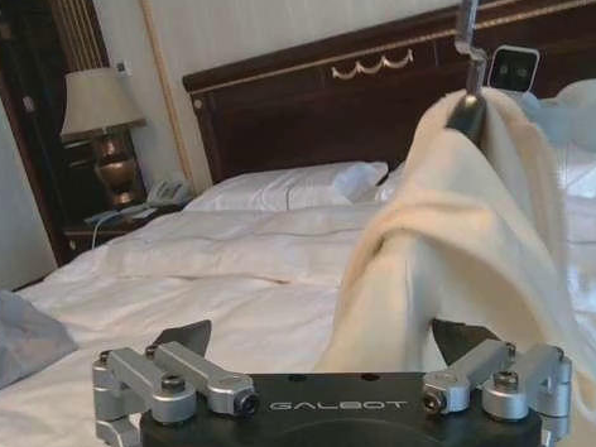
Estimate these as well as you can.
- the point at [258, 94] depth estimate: 2231 mm.
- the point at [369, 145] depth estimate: 2067 mm.
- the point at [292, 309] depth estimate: 998 mm.
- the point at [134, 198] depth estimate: 2620 mm.
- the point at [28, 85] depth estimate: 3268 mm.
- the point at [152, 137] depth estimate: 2689 mm.
